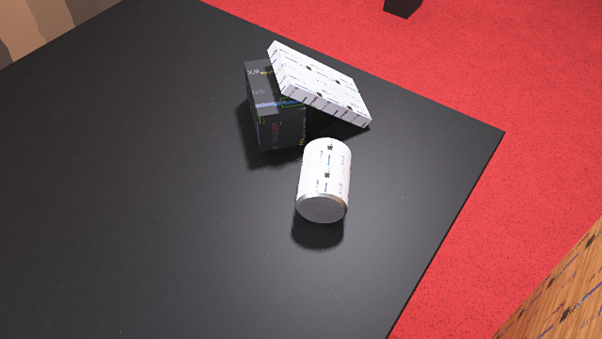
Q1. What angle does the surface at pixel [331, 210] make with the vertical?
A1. Roughly 0 degrees.

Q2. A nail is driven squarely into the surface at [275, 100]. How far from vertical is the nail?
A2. Roughly 0 degrees.

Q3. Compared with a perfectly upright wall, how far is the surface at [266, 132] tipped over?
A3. Roughly 0 degrees.

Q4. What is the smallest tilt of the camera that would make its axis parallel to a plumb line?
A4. Roughly 39 degrees.

